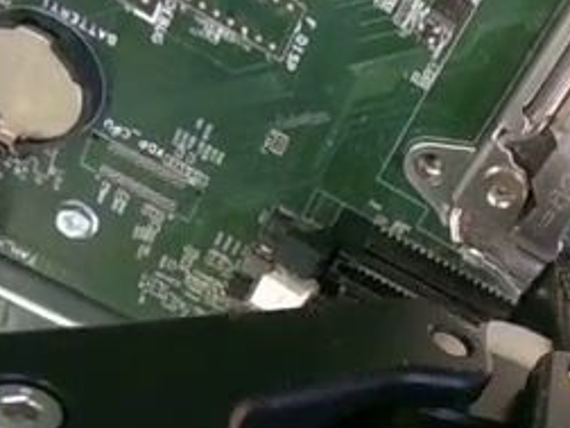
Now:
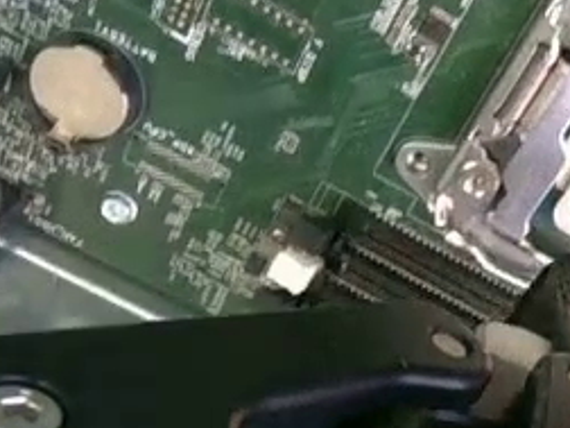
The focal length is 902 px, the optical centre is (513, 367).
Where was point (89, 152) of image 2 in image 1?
[39, 155]
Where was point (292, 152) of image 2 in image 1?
[281, 155]
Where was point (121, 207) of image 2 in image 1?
[79, 219]
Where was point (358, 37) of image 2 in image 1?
[359, 15]
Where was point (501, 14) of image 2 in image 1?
out of view
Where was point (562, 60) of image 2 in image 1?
out of view
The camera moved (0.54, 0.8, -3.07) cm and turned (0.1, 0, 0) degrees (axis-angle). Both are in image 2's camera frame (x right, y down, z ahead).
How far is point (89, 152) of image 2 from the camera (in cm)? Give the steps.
Same point in image 1: (39, 155)
Lens distortion: too large to triangulate
Depth ~ 19.4 cm
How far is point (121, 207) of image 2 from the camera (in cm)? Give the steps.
Same point in image 1: (79, 219)
Lens distortion: small
Without the rotation = (79, 219) rotated by (-0.1, 0, 0) degrees = (79, 221)
Disparity in x = 79 - 121 = -42 px
Pixels from centre = 79 - 513 = -434 px
Depth = (focal length * move right - pixels from centre * move ahead) / disparity = (902 * 0.54 - (-434) * (-3.07)) / (-42) = (487.08 - 1332.38) / (-42) = -845.3 / (-42) = 20.1 cm
